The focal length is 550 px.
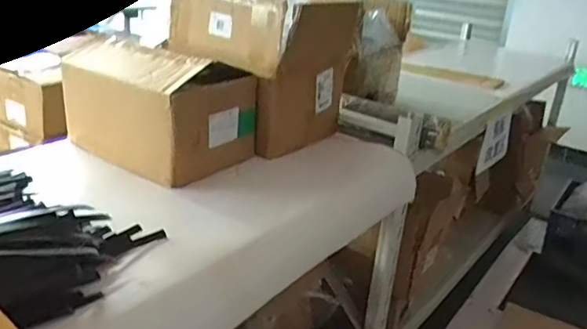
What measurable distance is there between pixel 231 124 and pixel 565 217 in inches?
69.58

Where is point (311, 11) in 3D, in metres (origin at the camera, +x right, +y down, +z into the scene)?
(0.036, -0.312, 1.109)

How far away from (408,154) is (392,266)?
371mm

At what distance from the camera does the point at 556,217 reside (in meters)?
2.369

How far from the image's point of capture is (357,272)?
5.097 feet

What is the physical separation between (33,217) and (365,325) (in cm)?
108.0

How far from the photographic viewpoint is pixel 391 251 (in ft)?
4.840

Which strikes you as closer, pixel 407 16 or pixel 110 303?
pixel 110 303

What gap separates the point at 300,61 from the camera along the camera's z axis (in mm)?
1177

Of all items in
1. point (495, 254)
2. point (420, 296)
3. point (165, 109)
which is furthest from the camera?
point (495, 254)

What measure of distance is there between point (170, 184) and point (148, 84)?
19.8 cm

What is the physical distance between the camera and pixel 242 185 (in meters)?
1.185

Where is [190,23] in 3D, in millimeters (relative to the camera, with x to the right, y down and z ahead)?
(-243, -332, 1284)

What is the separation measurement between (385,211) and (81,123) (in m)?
0.776

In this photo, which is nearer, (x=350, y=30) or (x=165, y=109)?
(x=165, y=109)

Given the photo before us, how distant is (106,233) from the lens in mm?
840

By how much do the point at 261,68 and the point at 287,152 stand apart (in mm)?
244

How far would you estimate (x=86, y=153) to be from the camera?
120.3 cm

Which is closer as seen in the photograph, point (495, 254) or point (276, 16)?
point (276, 16)

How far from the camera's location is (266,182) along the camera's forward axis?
50.53 inches

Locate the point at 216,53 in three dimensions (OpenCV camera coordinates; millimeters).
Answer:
(-179, -257, 1264)

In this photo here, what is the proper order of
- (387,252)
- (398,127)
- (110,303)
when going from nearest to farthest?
1. (110,303)
2. (398,127)
3. (387,252)

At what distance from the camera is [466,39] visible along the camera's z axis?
2.700 m
